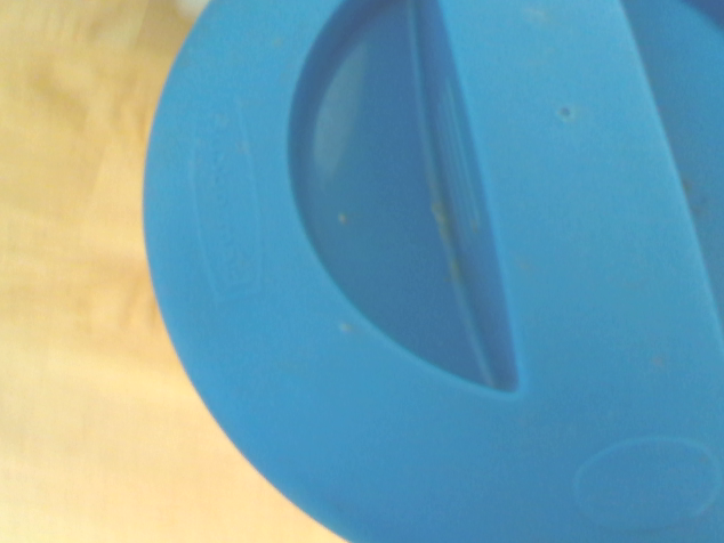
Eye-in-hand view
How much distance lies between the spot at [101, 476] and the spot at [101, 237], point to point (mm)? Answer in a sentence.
The vector from the spot at [101, 476] to the spot at [101, 237] has a length of 124 mm.
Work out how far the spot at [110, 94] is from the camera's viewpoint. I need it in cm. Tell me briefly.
The depth of the spot at [110, 94] is 37.4 cm.
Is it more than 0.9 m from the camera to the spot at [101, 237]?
No
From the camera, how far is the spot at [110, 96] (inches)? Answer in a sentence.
The spot at [110, 96] appears at a camera distance of 14.7 in.
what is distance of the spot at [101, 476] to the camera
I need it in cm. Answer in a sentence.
From the viewpoint of this photo, the spot at [101, 476] is 36.1 cm away.
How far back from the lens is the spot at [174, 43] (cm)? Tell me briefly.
The spot at [174, 43] is at a depth of 37.6 cm.
